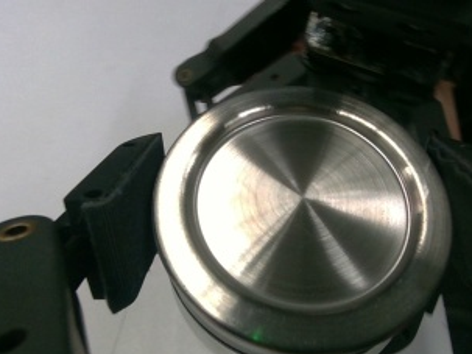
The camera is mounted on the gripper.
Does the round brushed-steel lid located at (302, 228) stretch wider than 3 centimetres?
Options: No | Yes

Yes

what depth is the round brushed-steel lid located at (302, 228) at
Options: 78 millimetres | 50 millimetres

78 millimetres

